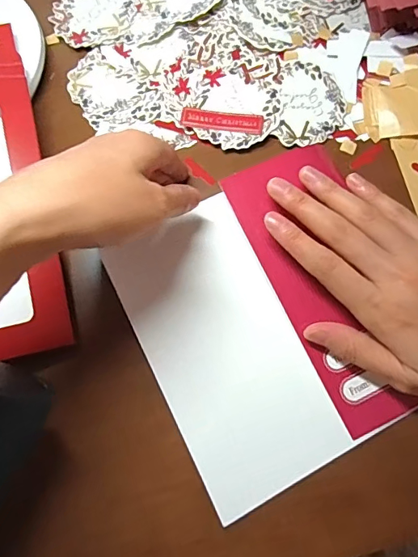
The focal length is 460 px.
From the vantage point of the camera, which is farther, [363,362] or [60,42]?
[60,42]

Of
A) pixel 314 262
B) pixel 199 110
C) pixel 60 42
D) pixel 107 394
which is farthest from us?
pixel 60 42

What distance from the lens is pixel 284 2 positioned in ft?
1.10

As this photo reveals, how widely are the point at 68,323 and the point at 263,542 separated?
163 mm

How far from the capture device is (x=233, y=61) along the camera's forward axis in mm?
327

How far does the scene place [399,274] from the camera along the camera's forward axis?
0.819 feet

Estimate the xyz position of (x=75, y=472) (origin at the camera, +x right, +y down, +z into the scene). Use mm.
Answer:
(-73, 105, 273)

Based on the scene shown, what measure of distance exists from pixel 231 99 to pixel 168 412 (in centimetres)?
21.4

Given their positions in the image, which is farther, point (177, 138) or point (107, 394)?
point (177, 138)

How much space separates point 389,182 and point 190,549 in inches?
9.94

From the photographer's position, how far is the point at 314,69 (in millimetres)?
325

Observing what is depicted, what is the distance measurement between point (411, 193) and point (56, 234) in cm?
24.0

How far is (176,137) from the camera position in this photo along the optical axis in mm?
328

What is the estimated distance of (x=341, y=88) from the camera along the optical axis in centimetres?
32.5

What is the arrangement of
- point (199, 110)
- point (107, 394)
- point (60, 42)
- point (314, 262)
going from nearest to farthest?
1. point (314, 262)
2. point (107, 394)
3. point (199, 110)
4. point (60, 42)

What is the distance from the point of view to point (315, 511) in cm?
27.0

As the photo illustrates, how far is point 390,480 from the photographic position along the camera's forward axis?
271 millimetres

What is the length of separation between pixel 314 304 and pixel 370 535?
0.12 meters

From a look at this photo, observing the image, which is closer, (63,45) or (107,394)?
(107,394)

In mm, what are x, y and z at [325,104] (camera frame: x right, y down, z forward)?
(86, -128, 322)

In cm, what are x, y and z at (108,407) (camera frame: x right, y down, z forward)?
(-5.9, 7.4, 28.3)

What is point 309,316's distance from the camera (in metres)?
0.28

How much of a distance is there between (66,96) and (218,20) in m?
0.13
